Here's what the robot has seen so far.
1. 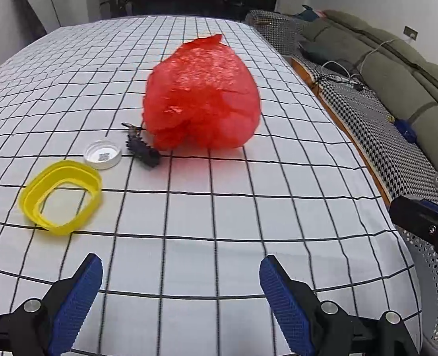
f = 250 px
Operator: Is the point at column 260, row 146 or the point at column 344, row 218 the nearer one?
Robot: the point at column 344, row 218
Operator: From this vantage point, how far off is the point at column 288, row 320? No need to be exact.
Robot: 80 mm
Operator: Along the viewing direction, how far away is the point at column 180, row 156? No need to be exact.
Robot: 247 mm
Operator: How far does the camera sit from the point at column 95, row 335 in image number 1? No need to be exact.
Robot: 120 mm
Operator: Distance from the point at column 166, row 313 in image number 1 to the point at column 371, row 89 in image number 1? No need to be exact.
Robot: 1892 mm
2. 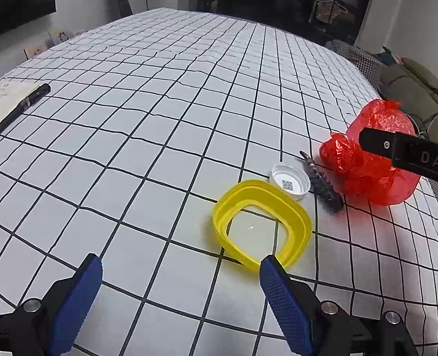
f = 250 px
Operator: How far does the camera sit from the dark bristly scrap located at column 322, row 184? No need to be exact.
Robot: 225 mm
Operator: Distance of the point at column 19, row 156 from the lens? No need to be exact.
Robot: 188 mm
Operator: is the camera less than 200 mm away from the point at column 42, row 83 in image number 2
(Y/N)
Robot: N
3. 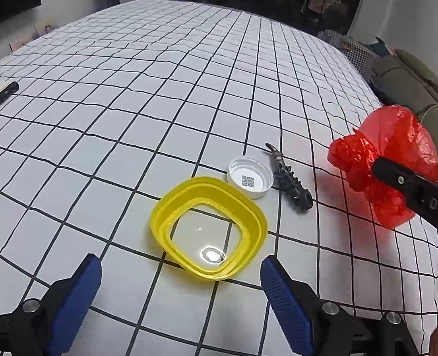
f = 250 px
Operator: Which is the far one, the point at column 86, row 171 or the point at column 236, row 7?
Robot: the point at column 236, row 7
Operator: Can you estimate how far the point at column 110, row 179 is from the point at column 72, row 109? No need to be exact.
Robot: 122 mm
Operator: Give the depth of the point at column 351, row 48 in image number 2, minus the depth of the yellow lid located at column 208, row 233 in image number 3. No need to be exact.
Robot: 1085 mm
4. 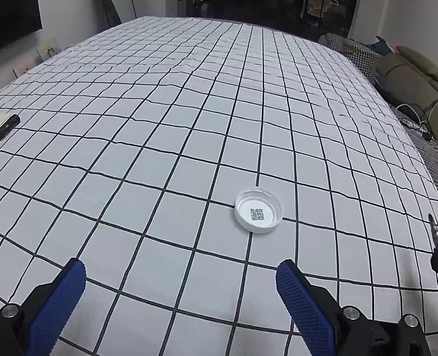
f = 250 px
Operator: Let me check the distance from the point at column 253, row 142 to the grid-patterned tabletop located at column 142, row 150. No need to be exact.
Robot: 120 mm
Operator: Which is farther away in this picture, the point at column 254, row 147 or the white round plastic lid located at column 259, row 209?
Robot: the point at column 254, row 147
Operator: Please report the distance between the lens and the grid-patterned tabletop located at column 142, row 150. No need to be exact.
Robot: 236 mm
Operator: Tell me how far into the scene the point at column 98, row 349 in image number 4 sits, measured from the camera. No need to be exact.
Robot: 108 mm
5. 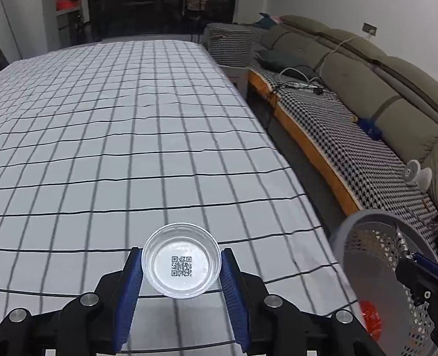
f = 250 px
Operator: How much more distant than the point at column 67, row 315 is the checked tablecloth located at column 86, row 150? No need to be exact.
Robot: 244 mm
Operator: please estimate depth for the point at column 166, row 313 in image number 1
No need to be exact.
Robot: 142 mm
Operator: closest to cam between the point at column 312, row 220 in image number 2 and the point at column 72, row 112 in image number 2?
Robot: the point at column 312, row 220 in image number 2
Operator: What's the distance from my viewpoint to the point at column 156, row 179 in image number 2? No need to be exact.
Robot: 204 mm
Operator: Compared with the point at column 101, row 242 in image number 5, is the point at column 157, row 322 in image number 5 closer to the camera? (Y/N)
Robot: Y
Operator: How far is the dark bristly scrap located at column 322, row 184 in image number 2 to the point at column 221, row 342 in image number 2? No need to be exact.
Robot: 169 mm
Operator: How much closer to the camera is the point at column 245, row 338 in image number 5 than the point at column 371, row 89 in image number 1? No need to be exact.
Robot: 1381 mm
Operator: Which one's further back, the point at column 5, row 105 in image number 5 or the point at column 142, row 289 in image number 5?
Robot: the point at column 5, row 105 in image number 5
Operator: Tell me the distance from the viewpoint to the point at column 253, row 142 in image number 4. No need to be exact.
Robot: 269 mm
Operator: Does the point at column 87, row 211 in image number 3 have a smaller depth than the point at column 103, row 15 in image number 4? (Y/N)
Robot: Y
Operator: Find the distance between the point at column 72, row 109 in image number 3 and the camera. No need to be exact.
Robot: 234 mm
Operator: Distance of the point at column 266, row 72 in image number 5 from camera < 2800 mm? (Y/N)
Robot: Y
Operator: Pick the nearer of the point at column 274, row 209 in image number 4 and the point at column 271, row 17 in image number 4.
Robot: the point at column 274, row 209 in image number 4
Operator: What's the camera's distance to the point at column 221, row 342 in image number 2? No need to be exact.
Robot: 126 mm
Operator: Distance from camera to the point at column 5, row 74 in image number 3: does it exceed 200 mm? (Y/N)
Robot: Y
